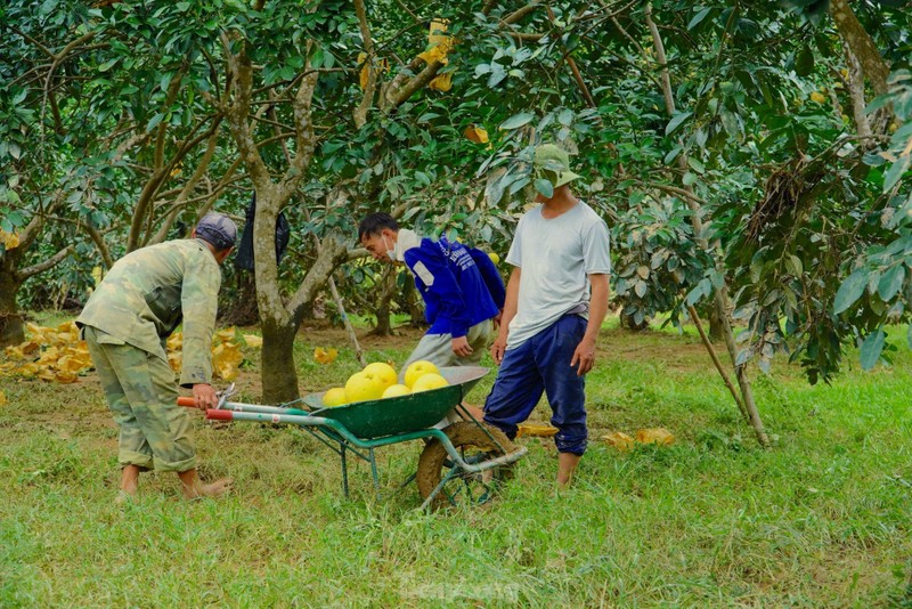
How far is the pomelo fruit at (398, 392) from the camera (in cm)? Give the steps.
Edges: (381, 396), (411, 390)
True size ~ 13.4 cm
Size in the image = sqrt((411 - 381)**2 + (396 - 390)**2) = 31 px
Focal length ~ 950 px
Distance = focal length * true size / size in the image = 950 * 13.4 / 31 = 410.6 cm
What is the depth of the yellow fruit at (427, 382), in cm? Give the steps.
Edges: (411, 387), (447, 380)
True size ~ 16.5 cm
Size in the image = sqrt((447 - 411)**2 + (387 - 380)**2) = 37 px
Distance = focal length * true size / size in the image = 950 * 16.5 / 37 = 423.6 cm
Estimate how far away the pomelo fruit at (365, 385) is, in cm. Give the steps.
Edges: (344, 386), (386, 386)
True size ~ 19.3 cm
Size in the image = 386 - 344 = 42 px
Distance = focal length * true size / size in the image = 950 * 19.3 / 42 = 436.5 cm
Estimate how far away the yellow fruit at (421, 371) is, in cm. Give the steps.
Edges: (403, 382), (435, 365)
True size ~ 17.3 cm
Size in the image = sqrt((435 - 403)**2 + (382 - 365)**2) = 36 px
Distance = focal length * true size / size in the image = 950 * 17.3 / 36 = 456.5 cm
